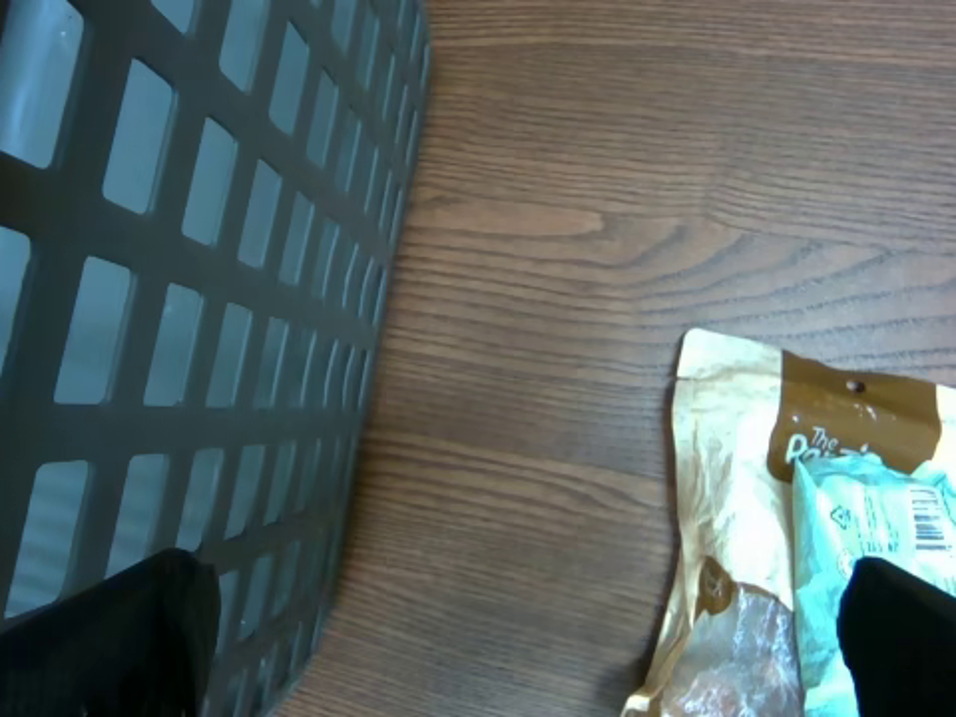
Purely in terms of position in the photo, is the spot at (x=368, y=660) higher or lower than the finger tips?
Lower

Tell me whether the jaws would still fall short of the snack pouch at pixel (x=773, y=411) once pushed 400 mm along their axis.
No

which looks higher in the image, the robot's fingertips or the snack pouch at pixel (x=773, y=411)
The snack pouch at pixel (x=773, y=411)

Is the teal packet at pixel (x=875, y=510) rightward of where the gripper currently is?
Yes

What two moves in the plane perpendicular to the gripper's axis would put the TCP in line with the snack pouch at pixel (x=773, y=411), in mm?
109 mm right / 67 mm down

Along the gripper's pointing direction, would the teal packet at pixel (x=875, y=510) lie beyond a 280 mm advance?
No

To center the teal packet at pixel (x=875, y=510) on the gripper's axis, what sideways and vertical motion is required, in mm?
138 mm right / 88 mm down

